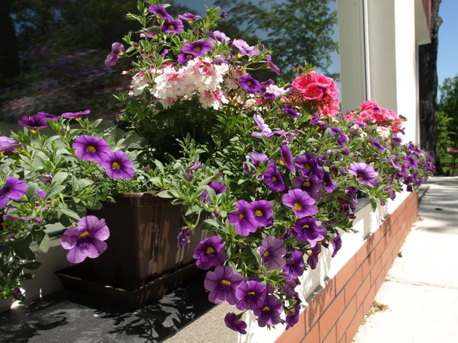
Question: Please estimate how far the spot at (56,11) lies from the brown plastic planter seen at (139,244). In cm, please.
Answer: 36.3 cm.

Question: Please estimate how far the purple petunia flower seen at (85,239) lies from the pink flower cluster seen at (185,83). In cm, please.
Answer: 25.3 cm.

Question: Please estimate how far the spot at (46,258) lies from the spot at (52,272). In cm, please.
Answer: 2.2 cm.

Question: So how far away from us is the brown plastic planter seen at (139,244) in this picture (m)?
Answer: 0.741 m.

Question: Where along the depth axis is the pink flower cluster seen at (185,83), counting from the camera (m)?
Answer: 0.778 m.

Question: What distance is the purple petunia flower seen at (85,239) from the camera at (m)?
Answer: 0.627 m.

